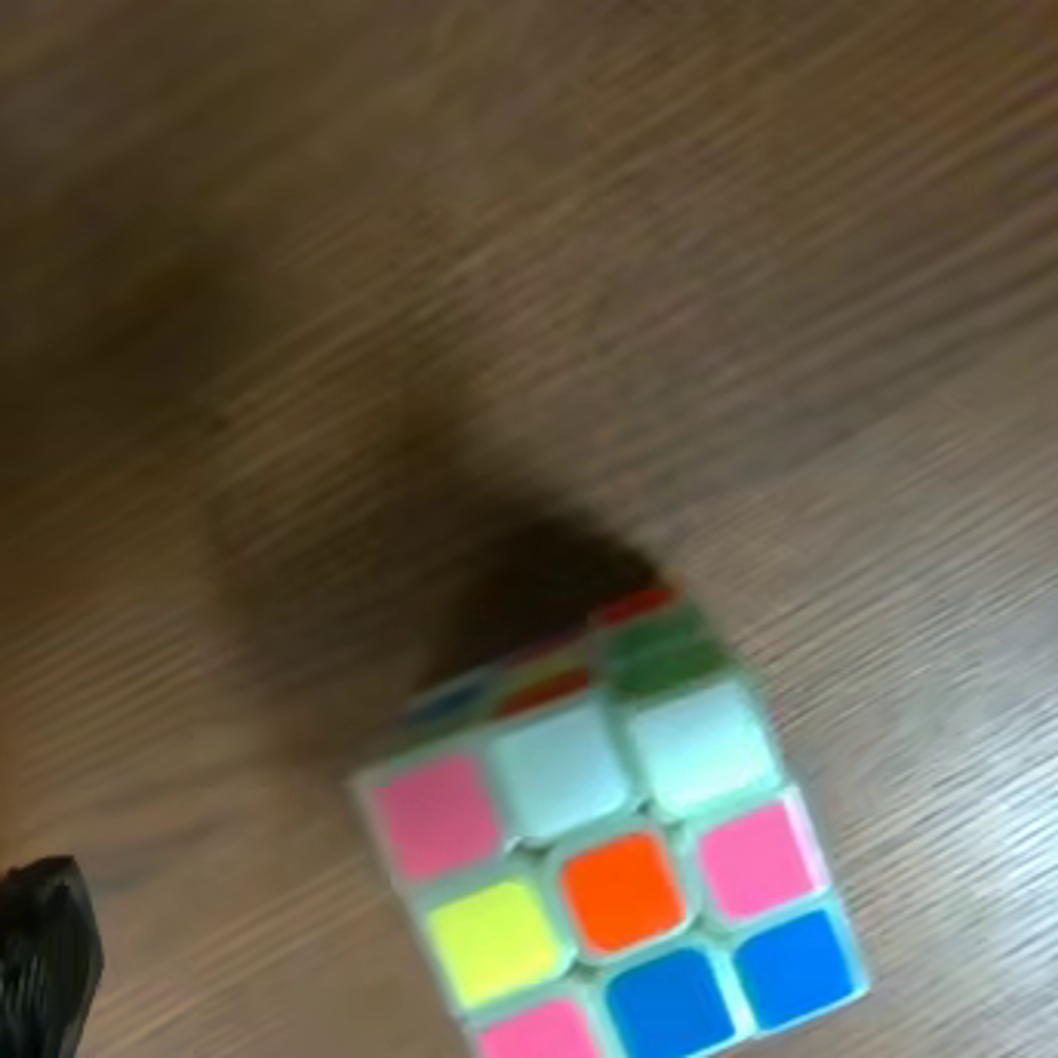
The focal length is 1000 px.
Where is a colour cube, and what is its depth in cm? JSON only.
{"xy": [592, 828], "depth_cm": 13.3}
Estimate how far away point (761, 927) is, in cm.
13.4
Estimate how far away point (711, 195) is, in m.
0.181
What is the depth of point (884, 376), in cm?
18.7
